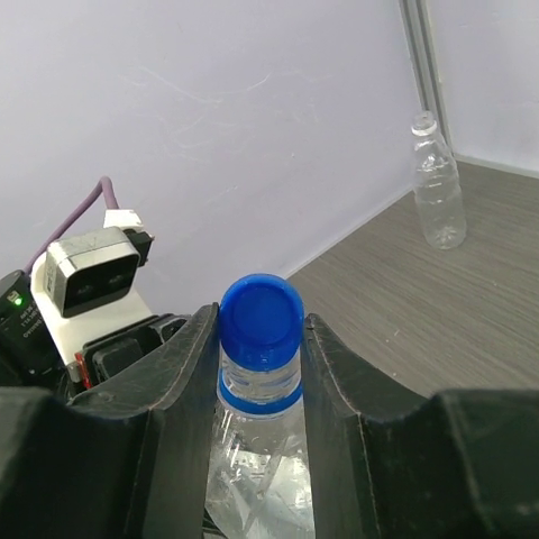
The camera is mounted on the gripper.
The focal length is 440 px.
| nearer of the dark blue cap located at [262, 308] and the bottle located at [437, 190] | dark blue cap |
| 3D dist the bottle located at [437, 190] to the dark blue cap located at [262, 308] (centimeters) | 53.8 |
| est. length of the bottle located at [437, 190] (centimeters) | 20.4 |
